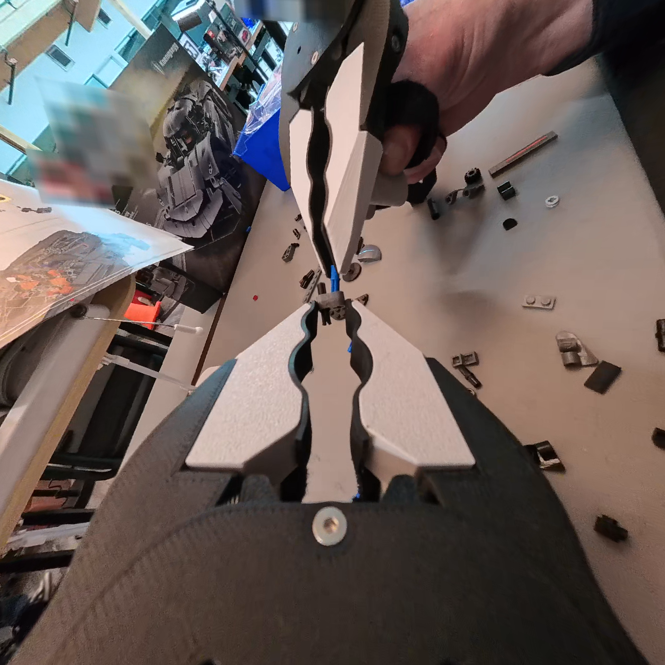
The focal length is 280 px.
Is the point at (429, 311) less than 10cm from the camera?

Nope

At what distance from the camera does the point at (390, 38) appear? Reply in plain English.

The point at (390, 38) sits about 11.8cm away.

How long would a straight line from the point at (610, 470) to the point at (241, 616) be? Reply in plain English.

~17.4cm

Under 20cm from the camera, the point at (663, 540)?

Yep

